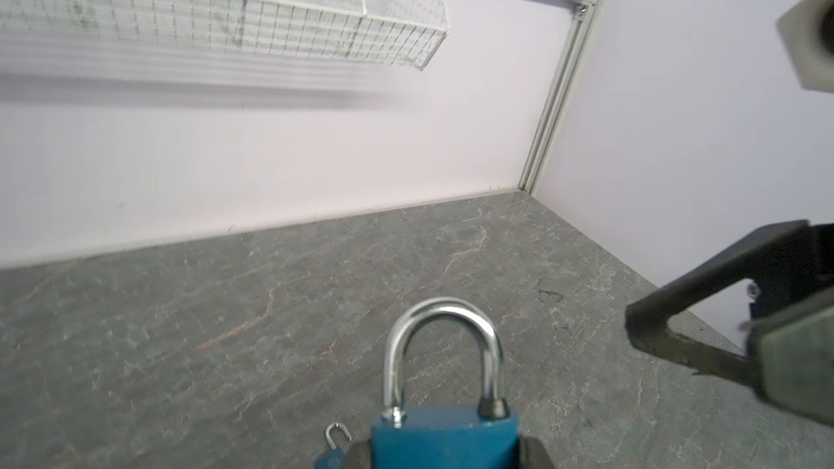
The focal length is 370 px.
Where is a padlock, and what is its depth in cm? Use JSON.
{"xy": [444, 452], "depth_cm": 8.6}
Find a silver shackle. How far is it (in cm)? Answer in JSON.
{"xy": [440, 307], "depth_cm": 9.4}
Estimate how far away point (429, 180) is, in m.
0.76
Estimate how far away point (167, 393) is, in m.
0.35
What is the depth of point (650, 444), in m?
0.41
